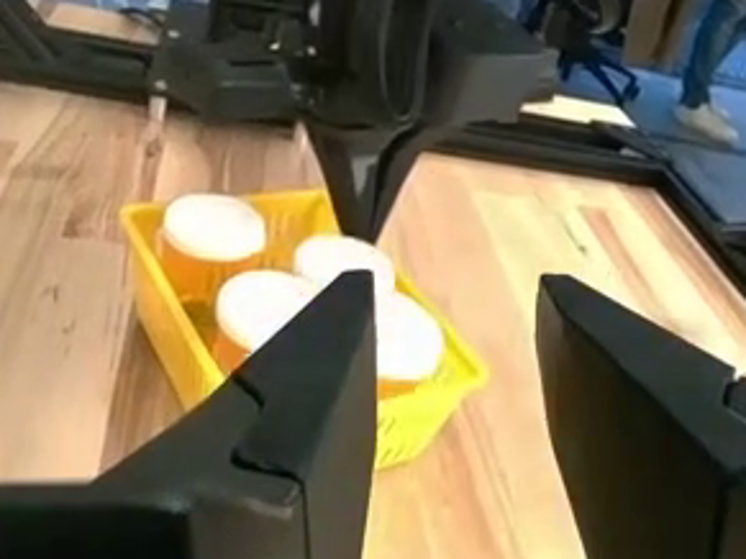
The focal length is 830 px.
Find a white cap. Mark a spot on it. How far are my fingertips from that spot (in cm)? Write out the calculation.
Where the fingertips would meet: pixel (472, 301), depth ≈ 10.9 cm
White cap: pixel (211, 221), depth ≈ 36.9 cm
Ahead = object depth − fingertip depth = 36.9 − 10.9 = 26.0 cm
Right of the fingertips ≈ -9.1 cm
Down from the fingertips ≈ 0.9 cm
Distance = √(ahead² + right² + down²) = √(26.0² + (-9.1)² + 0.9²) = 27.6 cm
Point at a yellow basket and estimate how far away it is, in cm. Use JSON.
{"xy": [298, 211], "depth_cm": 43.5}
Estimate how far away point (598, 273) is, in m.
0.556
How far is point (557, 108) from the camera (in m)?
0.809
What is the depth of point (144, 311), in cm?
37.2
